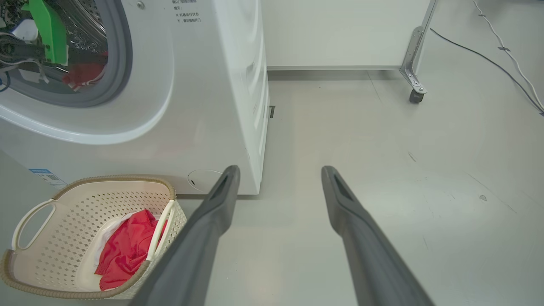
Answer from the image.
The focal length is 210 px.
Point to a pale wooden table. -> I don't see a pale wooden table.
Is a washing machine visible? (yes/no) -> yes
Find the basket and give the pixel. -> (x=110, y=179)
